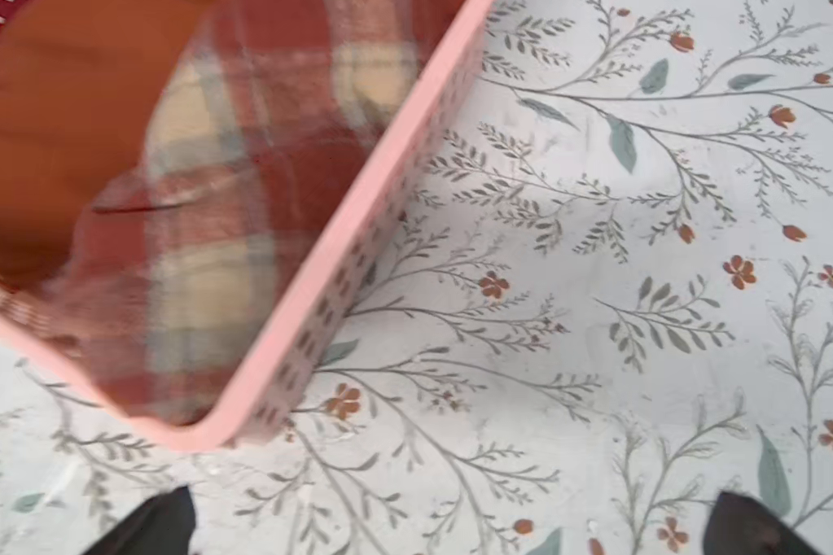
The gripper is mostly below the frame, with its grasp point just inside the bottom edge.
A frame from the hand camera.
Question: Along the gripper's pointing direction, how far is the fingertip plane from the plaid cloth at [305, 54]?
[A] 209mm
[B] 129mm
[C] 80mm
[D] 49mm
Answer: [A]

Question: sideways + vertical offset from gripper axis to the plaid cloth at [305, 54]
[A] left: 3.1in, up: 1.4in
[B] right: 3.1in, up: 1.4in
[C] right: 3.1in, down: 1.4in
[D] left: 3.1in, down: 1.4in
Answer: [A]

